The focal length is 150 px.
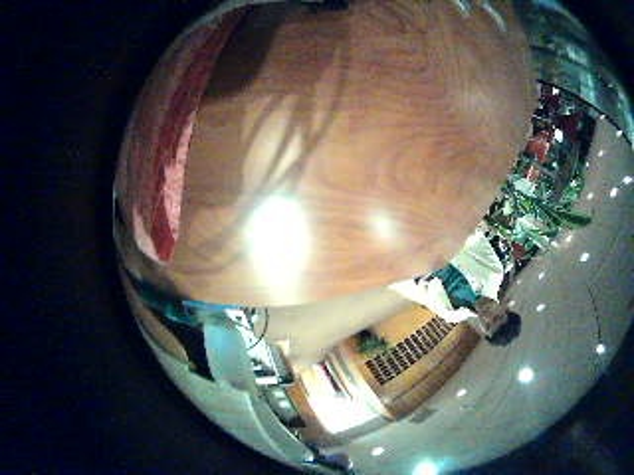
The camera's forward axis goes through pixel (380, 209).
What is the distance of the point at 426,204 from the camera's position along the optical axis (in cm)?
15.8

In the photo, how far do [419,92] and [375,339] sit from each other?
16.959ft

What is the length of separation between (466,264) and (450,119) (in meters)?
0.760

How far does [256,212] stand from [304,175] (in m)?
0.036

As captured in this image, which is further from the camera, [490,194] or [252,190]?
[490,194]

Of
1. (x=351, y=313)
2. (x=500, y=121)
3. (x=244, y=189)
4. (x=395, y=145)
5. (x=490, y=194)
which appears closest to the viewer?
(x=244, y=189)

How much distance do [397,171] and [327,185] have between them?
5.3 centimetres

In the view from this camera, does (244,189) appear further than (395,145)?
No

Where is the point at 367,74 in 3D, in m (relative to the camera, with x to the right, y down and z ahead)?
(-0.007, -0.073, 0.062)

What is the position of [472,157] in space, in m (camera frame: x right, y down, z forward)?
(0.114, -0.064, 0.160)

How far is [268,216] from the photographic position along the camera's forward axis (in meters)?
0.076

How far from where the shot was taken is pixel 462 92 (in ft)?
0.323

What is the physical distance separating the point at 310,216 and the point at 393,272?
162mm

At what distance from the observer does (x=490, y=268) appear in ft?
2.053

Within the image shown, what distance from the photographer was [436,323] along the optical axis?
4258 mm

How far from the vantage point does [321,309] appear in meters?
1.650

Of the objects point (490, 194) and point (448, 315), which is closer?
point (490, 194)

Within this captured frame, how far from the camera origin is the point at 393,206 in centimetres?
13.1

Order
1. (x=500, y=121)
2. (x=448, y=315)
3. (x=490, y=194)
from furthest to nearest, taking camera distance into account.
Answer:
1. (x=448, y=315)
2. (x=490, y=194)
3. (x=500, y=121)

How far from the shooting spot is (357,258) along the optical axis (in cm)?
14.4

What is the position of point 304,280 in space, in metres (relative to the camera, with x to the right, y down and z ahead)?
(-0.071, 0.066, 0.121)

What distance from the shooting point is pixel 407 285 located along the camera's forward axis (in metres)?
0.737

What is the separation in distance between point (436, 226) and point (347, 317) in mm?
2807
